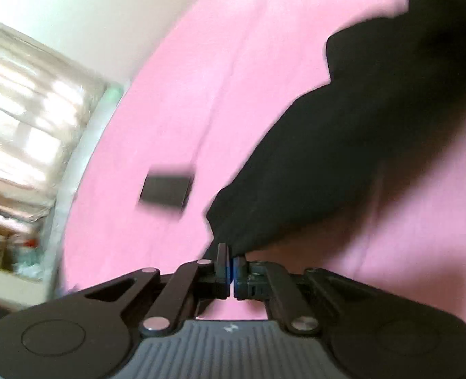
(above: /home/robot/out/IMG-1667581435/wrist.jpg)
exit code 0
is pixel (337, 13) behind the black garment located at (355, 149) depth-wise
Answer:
Yes
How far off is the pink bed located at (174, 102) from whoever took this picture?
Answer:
556 millimeters
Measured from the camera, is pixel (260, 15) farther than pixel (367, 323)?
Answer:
Yes
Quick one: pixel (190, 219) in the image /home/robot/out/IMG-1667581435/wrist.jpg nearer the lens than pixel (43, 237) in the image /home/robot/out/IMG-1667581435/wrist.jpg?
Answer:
Yes
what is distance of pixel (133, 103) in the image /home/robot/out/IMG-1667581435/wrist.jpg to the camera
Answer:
799 millimeters
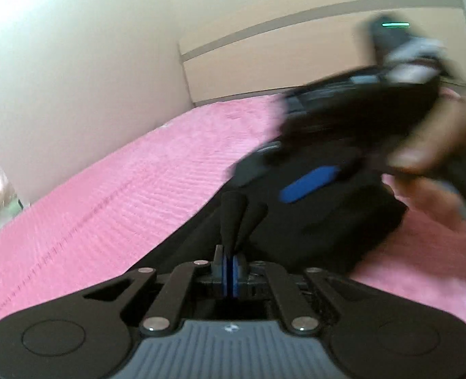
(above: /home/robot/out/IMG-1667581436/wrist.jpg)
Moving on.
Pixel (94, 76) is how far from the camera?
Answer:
1002 millimeters
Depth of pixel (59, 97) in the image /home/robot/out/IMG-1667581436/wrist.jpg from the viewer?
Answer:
904 millimeters
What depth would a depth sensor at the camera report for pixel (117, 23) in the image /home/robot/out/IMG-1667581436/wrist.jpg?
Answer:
996 millimeters
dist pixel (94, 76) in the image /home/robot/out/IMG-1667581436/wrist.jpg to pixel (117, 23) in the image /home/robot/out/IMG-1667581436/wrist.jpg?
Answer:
312 millimeters
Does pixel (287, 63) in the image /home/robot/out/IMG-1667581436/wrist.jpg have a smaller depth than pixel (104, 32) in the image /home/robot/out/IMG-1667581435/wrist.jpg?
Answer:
No
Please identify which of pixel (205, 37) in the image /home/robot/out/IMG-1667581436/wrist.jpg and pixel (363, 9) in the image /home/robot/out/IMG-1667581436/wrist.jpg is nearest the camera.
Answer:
Pixel (363, 9) in the image /home/robot/out/IMG-1667581436/wrist.jpg
